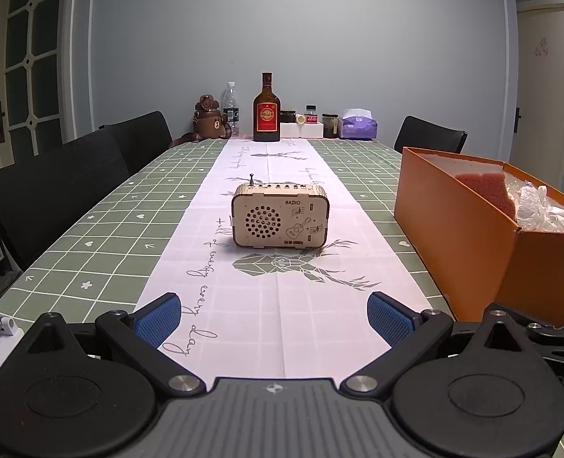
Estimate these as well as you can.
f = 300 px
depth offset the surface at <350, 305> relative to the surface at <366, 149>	-71.7 cm.
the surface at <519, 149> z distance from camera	211.0 cm.
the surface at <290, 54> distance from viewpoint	108.7 cm.
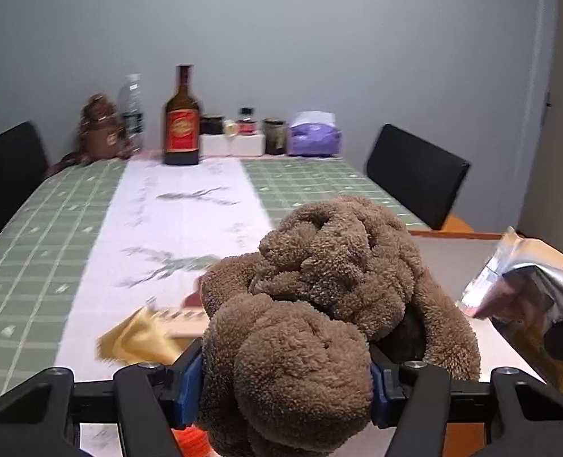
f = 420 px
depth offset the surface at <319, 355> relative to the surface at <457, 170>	-69.4 cm.
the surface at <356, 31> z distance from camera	117.6 cm.
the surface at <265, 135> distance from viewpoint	119.1 cm.
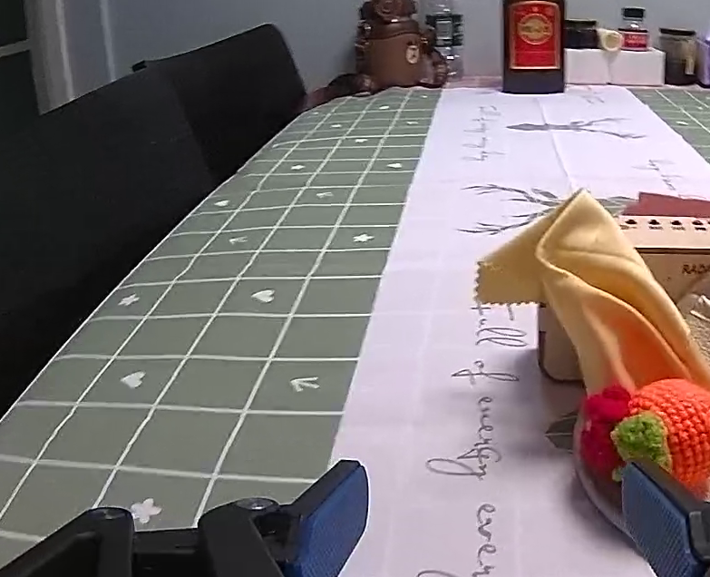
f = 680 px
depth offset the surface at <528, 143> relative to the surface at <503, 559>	48.4 cm.
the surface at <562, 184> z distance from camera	57.6 cm.
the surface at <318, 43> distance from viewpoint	116.7 cm.
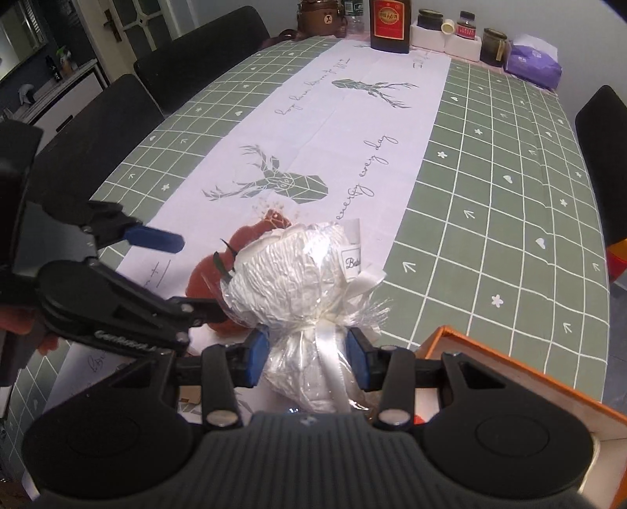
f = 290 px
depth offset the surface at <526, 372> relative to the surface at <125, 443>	7.2 cm.
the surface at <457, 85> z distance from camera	45.4 cm.
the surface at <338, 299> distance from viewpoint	13.8 cm.
